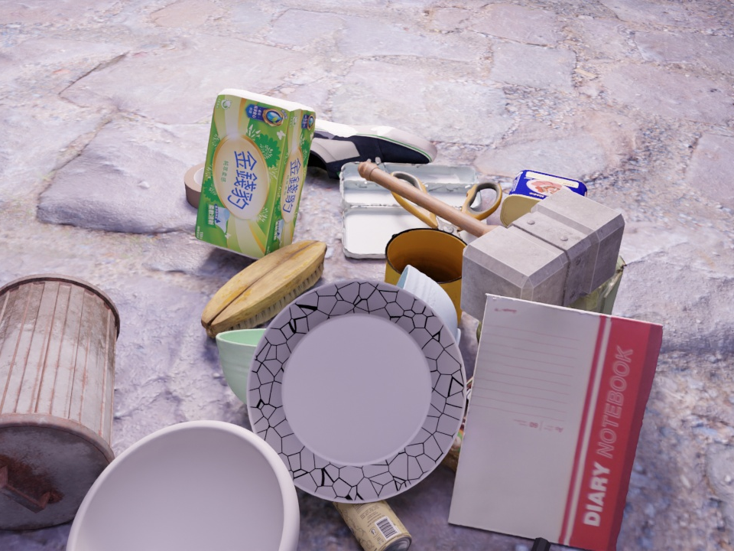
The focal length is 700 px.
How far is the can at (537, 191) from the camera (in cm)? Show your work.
Opposite edges: (499, 217), (584, 184)
Real span across the line of sight ≈ 13.3 cm
Span in pixels = √((584 − 499)² + (217 − 184)²) = 91 px
Distance from the camera = focal length × real span / span in pixels = 700 × 13.3 / 91 = 102.3 cm
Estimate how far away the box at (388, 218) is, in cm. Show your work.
Opposite edges: (341, 201), (495, 201)
Real span across the line of sight ≈ 21.7 cm
Span in pixels = 495 − 341 = 154 px
Distance from the camera = focal length × real span / span in pixels = 700 × 21.7 / 154 = 98.6 cm
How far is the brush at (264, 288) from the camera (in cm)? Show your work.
Opposite edges: (205, 331), (326, 245)
Real span across the line of sight ≈ 17.5 cm
Span in pixels = √((326 − 205)² + (331 − 245)²) = 148 px
Distance from the camera = focal length × real span / span in pixels = 700 × 17.5 / 148 = 82.8 cm
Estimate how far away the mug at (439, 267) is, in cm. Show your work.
Opposite edges: (459, 237), (459, 324)
Real span across the line of sight ≈ 10.2 cm
Span in pixels = 324 − 237 = 87 px
Distance from the camera = focal length × real span / span in pixels = 700 × 10.2 / 87 = 82.1 cm
